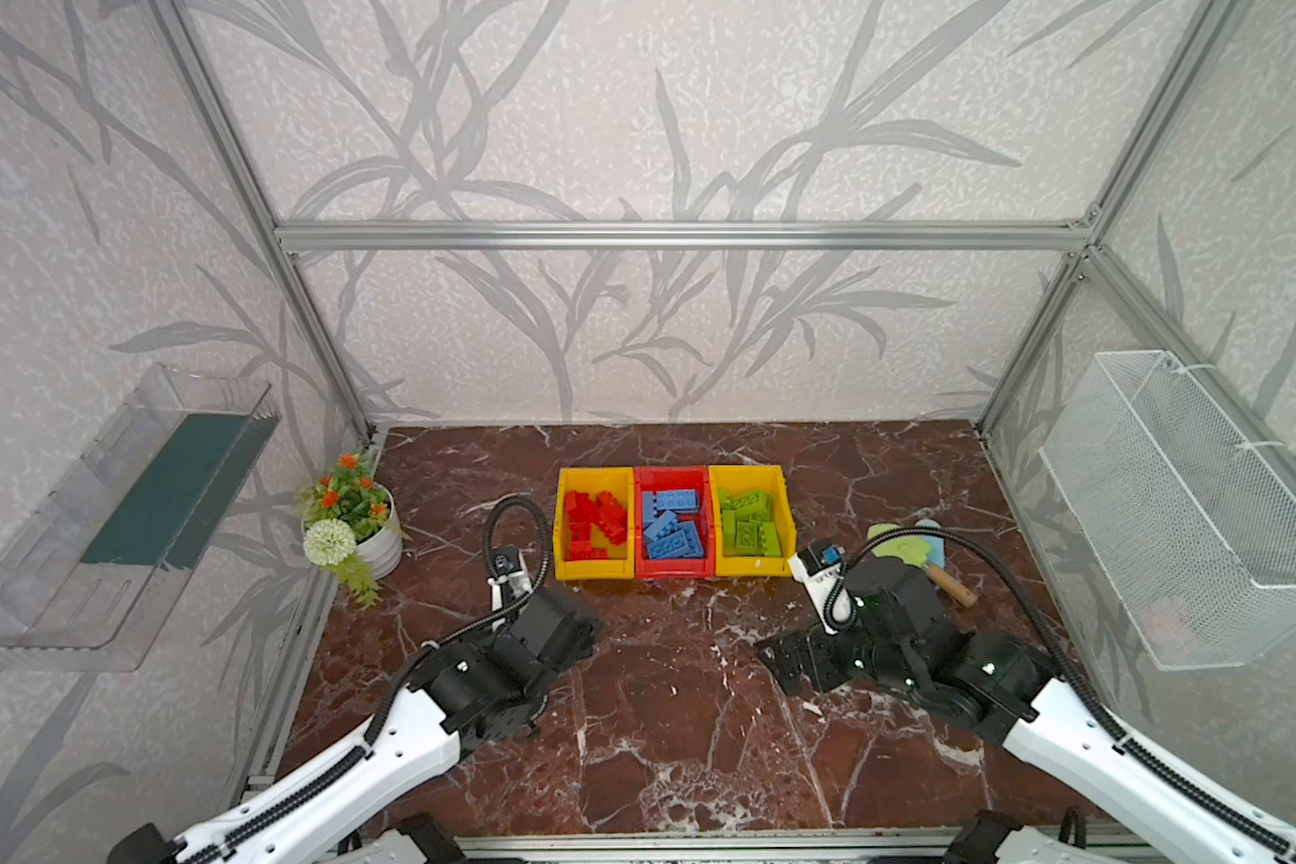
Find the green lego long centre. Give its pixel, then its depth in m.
(741, 535), 1.044 m
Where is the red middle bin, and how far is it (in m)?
(650, 480), 1.112 m
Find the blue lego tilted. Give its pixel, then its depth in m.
(669, 537), 1.033 m
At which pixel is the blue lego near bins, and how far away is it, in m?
(665, 500), 1.085 m
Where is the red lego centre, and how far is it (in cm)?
(583, 512), 104.0 cm
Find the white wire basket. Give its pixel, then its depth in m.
(1224, 566), 0.626 m
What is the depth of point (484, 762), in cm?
84.7
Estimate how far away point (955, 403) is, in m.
1.24
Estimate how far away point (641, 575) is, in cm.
99.8
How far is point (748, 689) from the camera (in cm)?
91.2
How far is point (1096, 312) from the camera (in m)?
0.99
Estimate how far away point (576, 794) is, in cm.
82.4
